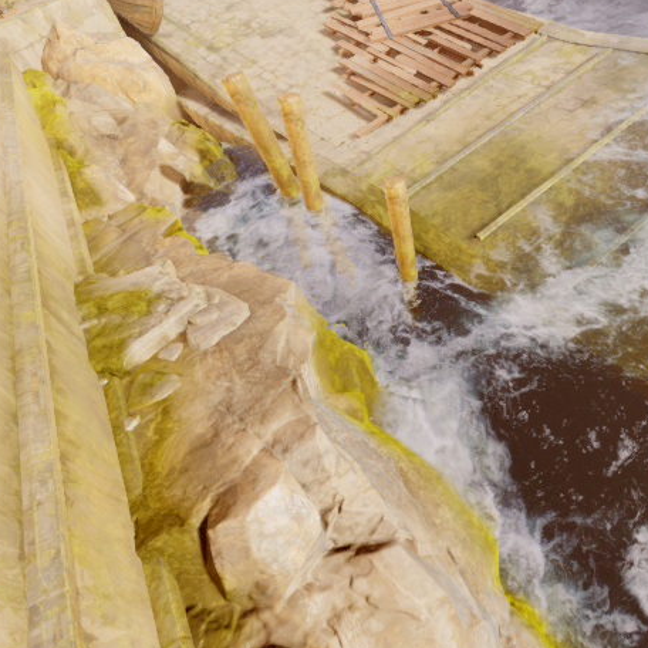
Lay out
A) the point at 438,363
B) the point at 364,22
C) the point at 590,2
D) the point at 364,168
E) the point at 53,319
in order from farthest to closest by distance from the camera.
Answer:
the point at 590,2 > the point at 364,22 > the point at 364,168 > the point at 438,363 > the point at 53,319

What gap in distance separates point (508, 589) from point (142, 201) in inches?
359

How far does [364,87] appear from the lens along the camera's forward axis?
407 inches

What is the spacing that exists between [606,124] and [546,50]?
3174 millimetres

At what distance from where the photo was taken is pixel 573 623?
379 cm

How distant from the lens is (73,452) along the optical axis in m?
3.61

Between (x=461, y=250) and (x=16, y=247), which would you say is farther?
(x=461, y=250)

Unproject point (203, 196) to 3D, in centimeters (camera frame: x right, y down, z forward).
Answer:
(-244, -259, 1014)

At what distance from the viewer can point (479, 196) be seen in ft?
24.9

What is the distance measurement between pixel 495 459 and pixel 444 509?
1.69 metres

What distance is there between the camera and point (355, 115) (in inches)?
392

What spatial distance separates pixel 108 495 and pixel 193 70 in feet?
36.8

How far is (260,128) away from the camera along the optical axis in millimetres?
8137

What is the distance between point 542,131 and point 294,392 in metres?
7.14

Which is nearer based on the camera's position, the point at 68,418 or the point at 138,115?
the point at 68,418

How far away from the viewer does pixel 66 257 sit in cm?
651

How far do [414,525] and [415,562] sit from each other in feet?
1.18

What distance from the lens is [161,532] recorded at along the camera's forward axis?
3.55 meters

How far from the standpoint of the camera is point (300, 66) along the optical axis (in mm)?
11408

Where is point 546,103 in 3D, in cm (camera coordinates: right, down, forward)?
(431, -420, 882)

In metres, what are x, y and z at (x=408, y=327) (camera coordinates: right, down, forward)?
(1.43, 0.09, 7.46)

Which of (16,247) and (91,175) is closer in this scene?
(16,247)

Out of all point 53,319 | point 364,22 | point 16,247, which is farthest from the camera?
point 364,22
